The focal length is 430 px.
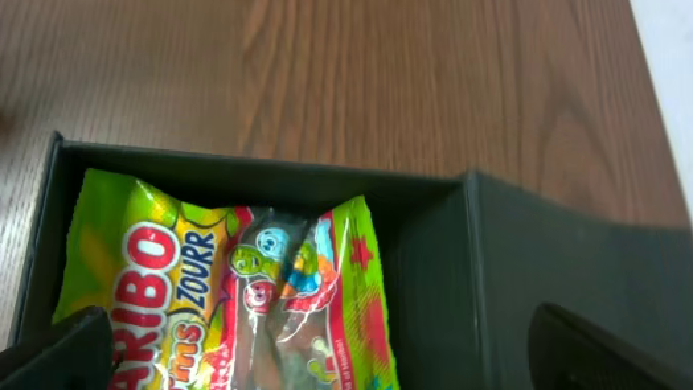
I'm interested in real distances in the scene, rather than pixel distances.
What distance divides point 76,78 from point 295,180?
0.158m

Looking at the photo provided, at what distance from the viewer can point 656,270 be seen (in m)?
0.329

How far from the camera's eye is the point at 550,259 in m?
0.243

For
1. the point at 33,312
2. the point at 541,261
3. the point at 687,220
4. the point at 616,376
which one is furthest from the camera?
the point at 687,220

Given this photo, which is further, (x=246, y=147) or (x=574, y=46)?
(x=574, y=46)

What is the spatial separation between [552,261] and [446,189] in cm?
8.0

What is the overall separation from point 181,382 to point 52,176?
0.109m

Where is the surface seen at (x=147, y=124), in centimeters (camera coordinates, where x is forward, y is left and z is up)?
(24.8, 12.0, 4.2)

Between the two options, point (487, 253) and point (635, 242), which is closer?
point (487, 253)

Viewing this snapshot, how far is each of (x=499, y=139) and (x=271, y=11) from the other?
18.8cm

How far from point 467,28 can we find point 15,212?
1.089 ft

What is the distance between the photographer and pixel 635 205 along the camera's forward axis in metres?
0.341

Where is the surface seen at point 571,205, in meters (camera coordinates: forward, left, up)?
(0.324, -0.163, -0.007)

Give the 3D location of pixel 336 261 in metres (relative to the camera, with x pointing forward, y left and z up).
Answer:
(0.230, 0.006, -0.035)

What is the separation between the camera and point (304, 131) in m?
0.277

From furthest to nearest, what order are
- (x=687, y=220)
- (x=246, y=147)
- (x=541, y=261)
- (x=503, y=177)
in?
(x=687, y=220), (x=503, y=177), (x=246, y=147), (x=541, y=261)

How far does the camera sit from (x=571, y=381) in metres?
0.085

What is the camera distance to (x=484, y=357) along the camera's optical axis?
0.616ft

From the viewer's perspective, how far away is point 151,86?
10.05 inches

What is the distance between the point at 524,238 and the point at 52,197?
0.718ft

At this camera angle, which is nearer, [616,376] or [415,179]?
[616,376]

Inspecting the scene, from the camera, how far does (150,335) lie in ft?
0.637

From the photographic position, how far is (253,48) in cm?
28.3
